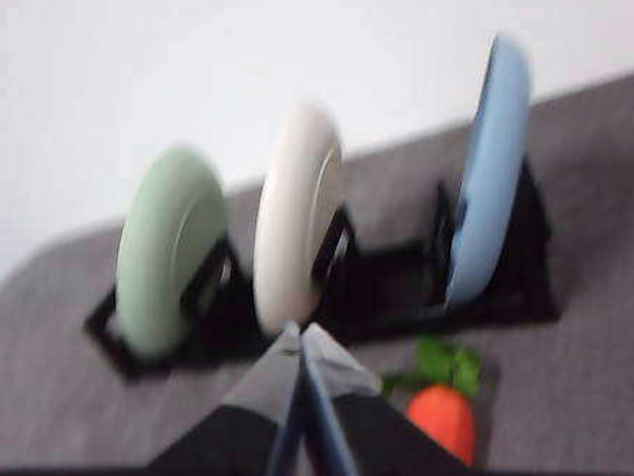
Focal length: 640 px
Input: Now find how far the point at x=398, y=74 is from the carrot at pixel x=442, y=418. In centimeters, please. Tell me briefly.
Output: Looks like 51.2 cm.
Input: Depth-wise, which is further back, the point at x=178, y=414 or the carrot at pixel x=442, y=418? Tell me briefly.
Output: It's the point at x=178, y=414.
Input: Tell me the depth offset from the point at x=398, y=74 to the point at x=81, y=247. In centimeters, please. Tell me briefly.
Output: 24.1 cm farther.
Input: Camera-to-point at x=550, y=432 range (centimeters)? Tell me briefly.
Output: 38.3 cm or so.
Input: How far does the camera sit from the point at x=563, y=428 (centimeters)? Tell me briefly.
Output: It's about 38.2 cm away.
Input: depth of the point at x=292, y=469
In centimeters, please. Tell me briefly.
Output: It's about 11.5 cm away.
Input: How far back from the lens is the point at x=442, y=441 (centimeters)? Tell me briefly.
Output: Around 37.0 cm.
